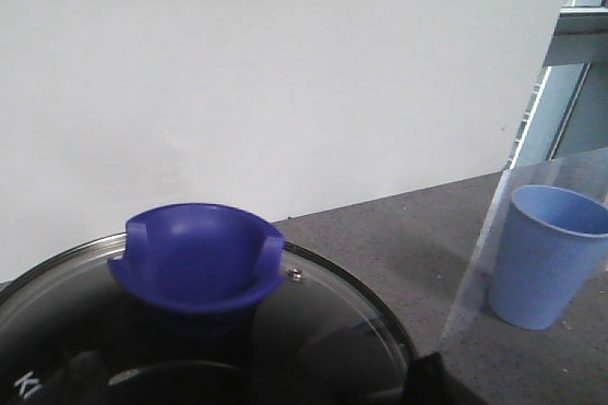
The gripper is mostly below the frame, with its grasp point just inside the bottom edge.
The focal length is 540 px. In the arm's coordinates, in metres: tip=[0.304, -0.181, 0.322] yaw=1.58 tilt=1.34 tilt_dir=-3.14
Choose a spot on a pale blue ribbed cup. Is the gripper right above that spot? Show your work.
Pale blue ribbed cup: at (553, 245)
Where the gripper would land: below the image
Gap right in the image ≈ 0.229 m
Gap up in the image ≈ 0.253 m
Image right, in the arm's axes = (cos(yaw), sin(yaw)) = (cos(1.58), sin(1.58)) = (-0.009, 1.000)
Image up, in the arm's axes = (-sin(yaw), cos(yaw)) = (-1.000, -0.009)
Move = gap right × image right + gap up × image up = 0.229 × (-0.009, 1.000) + 0.253 × (-1.000, -0.009) = (-0.255, 0.227) m
New position = tip + move = (0.304, -0.181) + (-0.255, 0.227) = (0.049, 0.046) m
Distance to move = √((-0.255)² + 0.227²) = 0.341 m
Lined up (within 0.02 m)? 0.341 ≥ 0.02, so no
